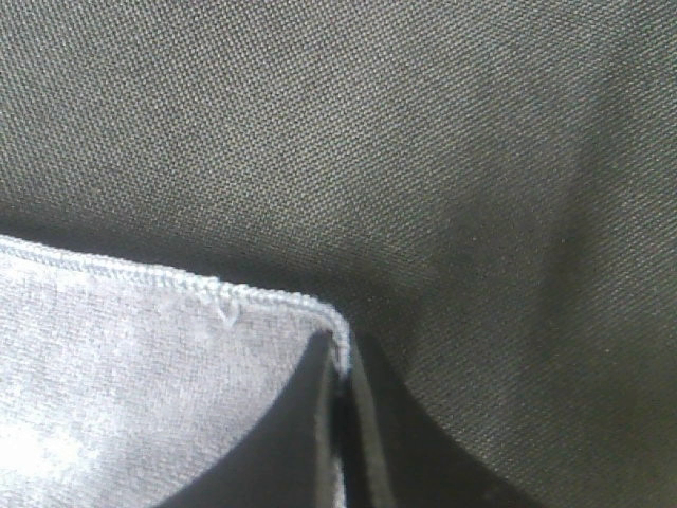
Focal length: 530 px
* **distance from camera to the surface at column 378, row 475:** 6.6 cm
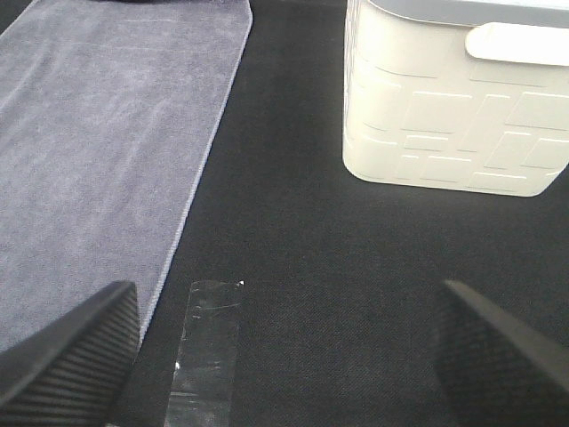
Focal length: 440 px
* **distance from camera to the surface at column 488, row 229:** 43.2 cm
